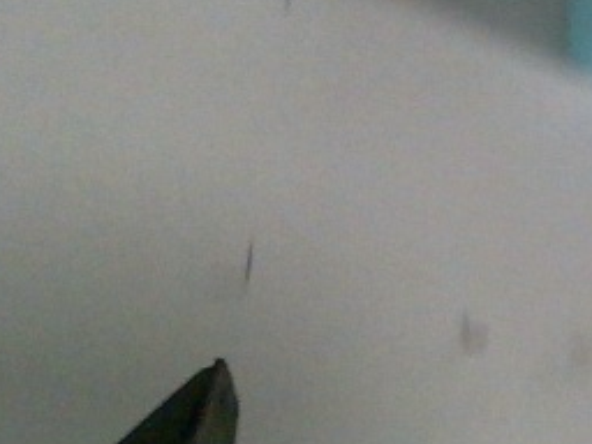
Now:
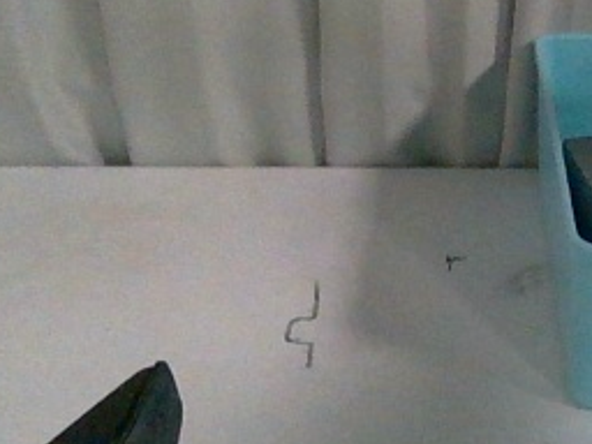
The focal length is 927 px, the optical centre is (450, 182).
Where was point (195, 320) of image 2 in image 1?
out of view
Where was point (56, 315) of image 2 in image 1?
out of view
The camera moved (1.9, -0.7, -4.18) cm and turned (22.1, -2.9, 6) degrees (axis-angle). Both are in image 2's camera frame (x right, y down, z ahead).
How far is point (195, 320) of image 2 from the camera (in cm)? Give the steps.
Match in image 1: out of view, so can't triangulate
Estimated depth ≈ 50.9 cm
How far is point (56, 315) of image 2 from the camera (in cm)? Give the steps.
Match in image 1: out of view, so can't triangulate
Estimated depth ≈ 51.0 cm
